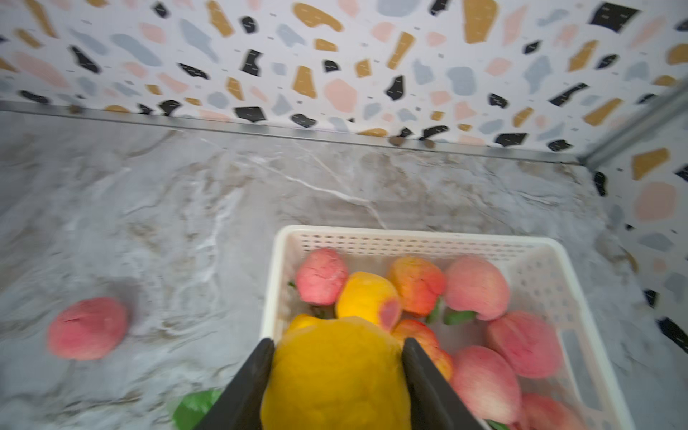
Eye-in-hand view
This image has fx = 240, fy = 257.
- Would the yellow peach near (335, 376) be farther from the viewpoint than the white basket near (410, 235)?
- No
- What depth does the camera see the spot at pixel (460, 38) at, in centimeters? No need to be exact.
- Around 33 cm
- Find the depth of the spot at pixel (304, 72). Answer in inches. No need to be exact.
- Around 15 in
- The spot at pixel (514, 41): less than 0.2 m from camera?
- No
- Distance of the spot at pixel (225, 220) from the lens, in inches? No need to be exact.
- Around 14 in
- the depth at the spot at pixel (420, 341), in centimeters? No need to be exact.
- Around 25 cm
